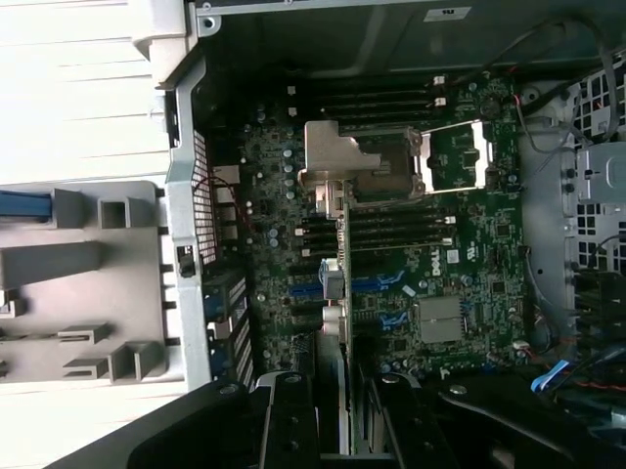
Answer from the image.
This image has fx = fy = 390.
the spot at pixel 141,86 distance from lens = 397 mm
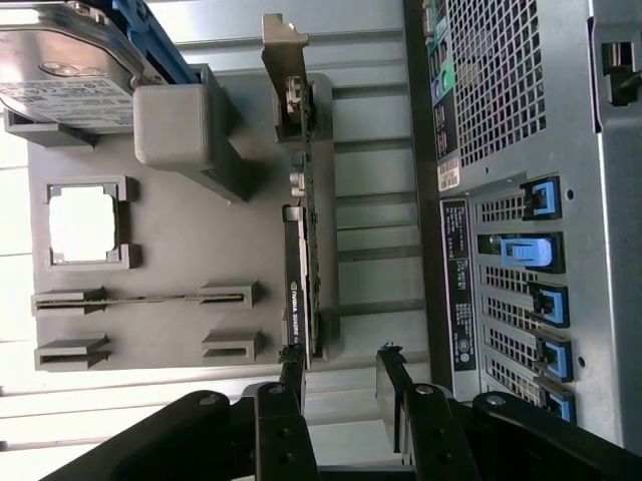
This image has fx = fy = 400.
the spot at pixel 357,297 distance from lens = 291 mm
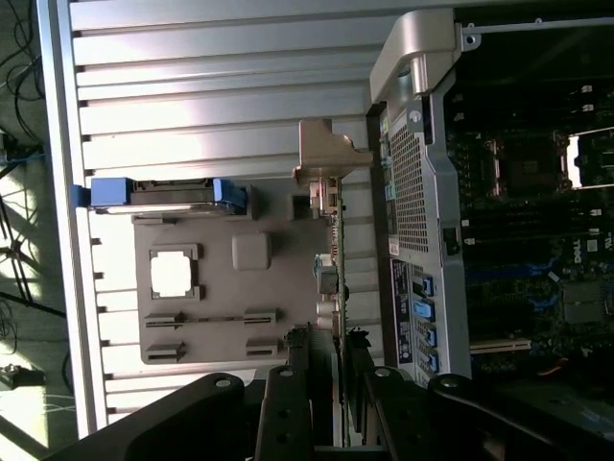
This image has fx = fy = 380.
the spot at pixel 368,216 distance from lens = 440 mm
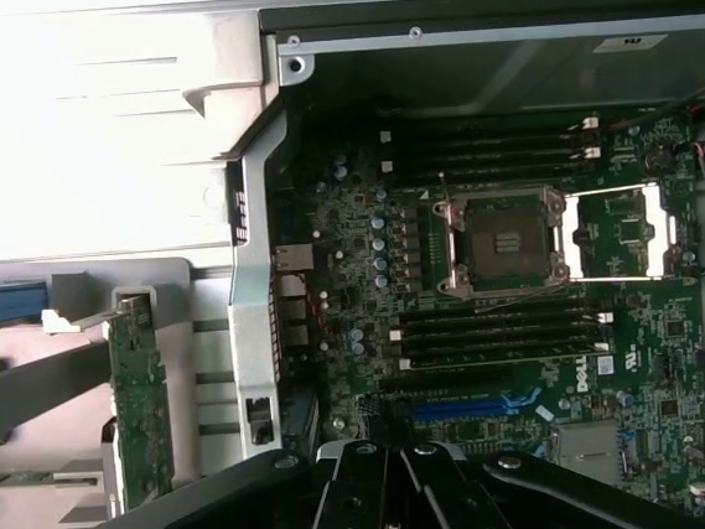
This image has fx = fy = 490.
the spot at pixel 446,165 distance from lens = 345 mm
